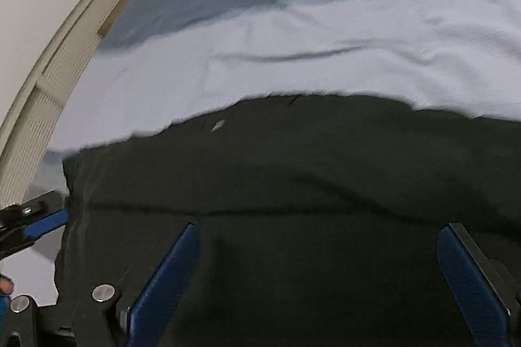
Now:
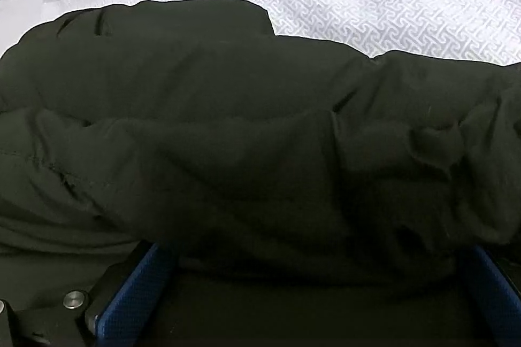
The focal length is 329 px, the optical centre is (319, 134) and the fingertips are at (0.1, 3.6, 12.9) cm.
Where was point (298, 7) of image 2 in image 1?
[427, 87]
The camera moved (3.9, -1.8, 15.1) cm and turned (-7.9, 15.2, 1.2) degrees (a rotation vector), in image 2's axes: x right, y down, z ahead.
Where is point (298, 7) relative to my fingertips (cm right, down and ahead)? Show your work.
Same point in image 1: (427, 87)
Lens distortion: too large to triangulate
Depth by eye ~ 20.7 cm
Right of the camera ~ -1.4 cm
Down from the camera ~ -8.5 cm
From the fingertips = (right, down, depth) - fingertips = (-1.4, -8.5, 20.7) - (0.1, 3.6, 12.9) = (-1.5, -12.1, 7.8) cm
Would the fingertips close on that exact spot? no
